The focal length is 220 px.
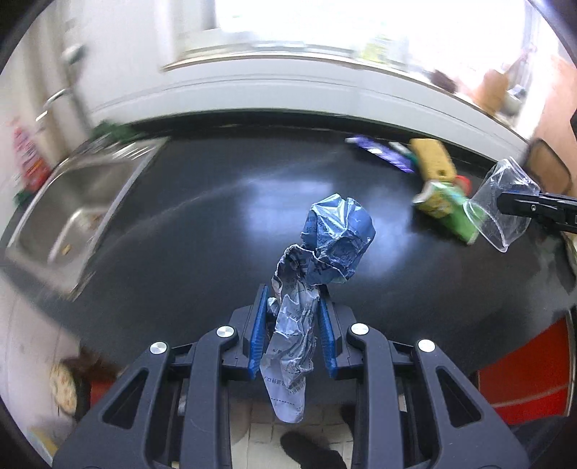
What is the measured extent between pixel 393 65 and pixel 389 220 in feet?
1.382

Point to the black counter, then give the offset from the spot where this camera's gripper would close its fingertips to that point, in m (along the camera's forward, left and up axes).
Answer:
[216,217], offset (0.172, 0.104, 0.060)

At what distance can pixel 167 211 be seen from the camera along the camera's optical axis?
30.5 cm

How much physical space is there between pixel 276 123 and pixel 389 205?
0.313 m

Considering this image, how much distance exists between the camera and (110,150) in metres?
0.403

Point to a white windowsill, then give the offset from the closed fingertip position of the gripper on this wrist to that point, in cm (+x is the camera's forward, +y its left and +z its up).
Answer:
(291, 52), offset (22.9, -0.4, 43.0)

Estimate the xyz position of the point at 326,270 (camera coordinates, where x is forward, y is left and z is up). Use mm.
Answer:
(102, -17, -17)

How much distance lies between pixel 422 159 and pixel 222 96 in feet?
1.482

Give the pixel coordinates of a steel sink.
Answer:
(72, 202)

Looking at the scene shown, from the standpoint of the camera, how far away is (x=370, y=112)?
1.438 feet

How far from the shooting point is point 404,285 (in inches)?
9.95

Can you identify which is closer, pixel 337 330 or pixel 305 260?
pixel 337 330

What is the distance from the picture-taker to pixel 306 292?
10.4 cm

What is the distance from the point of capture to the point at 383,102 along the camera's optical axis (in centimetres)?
41.1

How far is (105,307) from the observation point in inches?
8.02

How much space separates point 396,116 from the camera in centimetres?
43.3

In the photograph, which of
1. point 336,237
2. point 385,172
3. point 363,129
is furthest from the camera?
point 363,129

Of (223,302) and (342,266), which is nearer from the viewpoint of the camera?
(342,266)

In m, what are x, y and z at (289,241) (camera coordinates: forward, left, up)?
(0.284, 0.001, -0.009)

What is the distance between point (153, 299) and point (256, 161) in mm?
287
